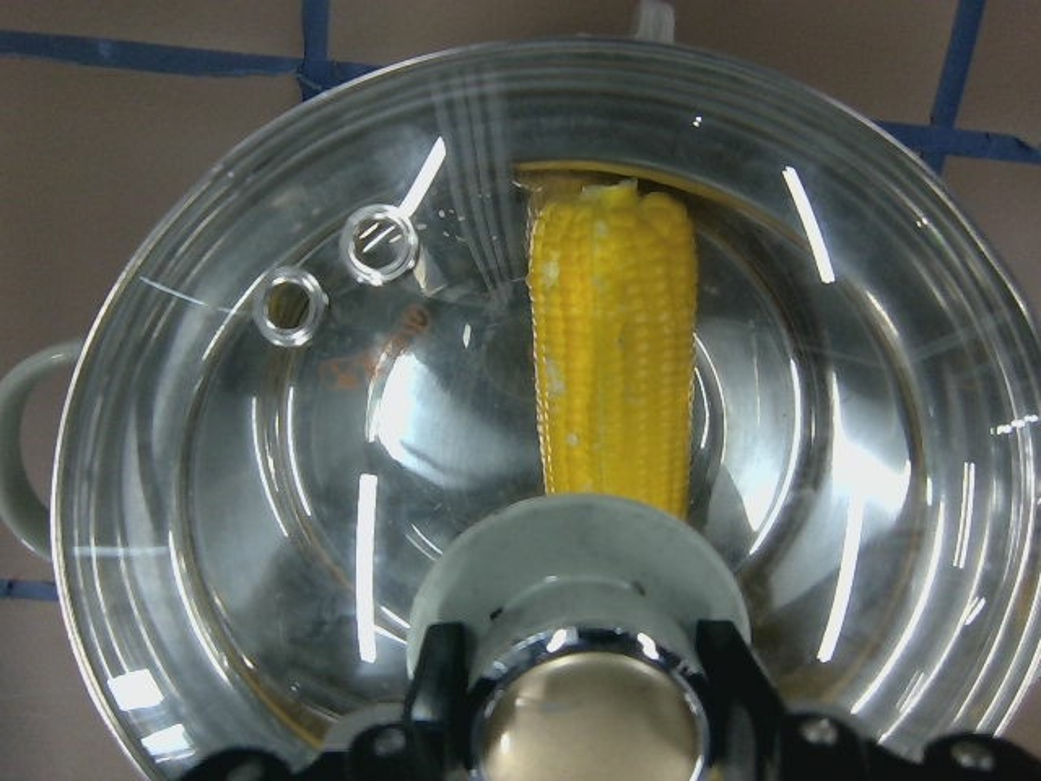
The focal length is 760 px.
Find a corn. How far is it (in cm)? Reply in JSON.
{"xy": [610, 360], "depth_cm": 21.9}
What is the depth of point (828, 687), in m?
0.226
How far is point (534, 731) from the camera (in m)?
0.128
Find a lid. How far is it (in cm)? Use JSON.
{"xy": [213, 539], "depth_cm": 21.3}
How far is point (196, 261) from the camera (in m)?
0.177
